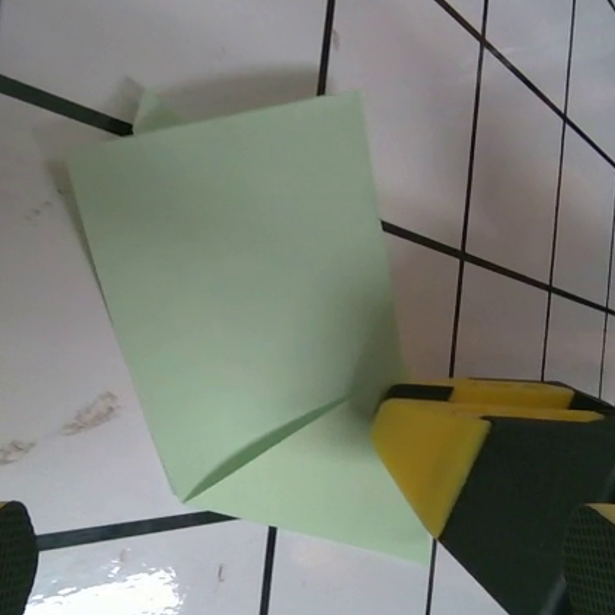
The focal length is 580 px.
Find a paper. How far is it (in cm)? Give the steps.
Location: (233, 230)
Opposite edges: (212, 121), (280, 527)
Span in the image = sqrt((280 - 212)^2 + (527 - 121)^2) = 412 px
Actual span: about 12.6 cm
Depth = focal length * actual span / span in the image = 580 * 12.6 / 412 = 17.7 cm
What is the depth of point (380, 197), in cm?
21.3
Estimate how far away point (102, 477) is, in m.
0.14
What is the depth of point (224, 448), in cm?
16.8
